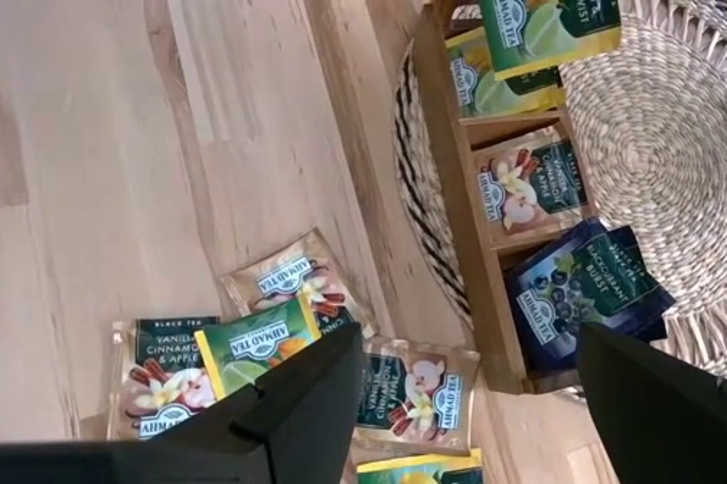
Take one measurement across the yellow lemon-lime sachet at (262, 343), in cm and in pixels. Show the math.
Real size ≈ 6.5 cm
Opposite edges: (205, 365), (316, 323)
Size in the image = √((316 − 205)² + (365 − 323)²) = 119 px
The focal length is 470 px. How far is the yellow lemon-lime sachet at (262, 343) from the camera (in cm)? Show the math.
Depth = focal length × real size ÷ size in the image = 470 × 6.5 ÷ 119 = 25.7 cm
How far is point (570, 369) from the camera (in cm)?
24.2
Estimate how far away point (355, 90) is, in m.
0.323
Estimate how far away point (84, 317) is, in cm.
25.6
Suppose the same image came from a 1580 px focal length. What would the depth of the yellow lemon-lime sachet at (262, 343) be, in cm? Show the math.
Depth = focal length × real size ÷ size in the image = 1580 × 6.5 ÷ 119 = 86.3 cm
